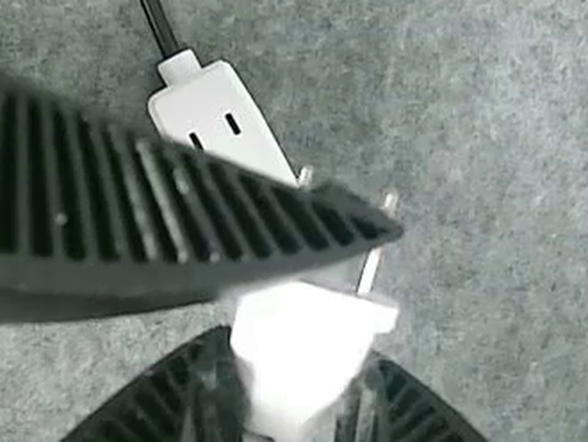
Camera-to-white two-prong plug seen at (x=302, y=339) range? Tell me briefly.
About 0.127 m.

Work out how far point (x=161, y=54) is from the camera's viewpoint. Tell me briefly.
Roughly 0.259 m.

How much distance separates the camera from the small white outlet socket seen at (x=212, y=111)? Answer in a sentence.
I'd say 0.259 m.

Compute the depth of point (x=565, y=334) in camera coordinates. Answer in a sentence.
Point (x=565, y=334) sits about 0.302 m away.

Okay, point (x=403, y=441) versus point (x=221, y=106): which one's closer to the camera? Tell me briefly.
Point (x=403, y=441).

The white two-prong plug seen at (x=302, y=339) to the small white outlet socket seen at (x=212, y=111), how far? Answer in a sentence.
It comes to 0.145 m.

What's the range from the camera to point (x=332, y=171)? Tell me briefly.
Around 0.275 m.

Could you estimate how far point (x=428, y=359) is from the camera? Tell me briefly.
Approximately 0.293 m.

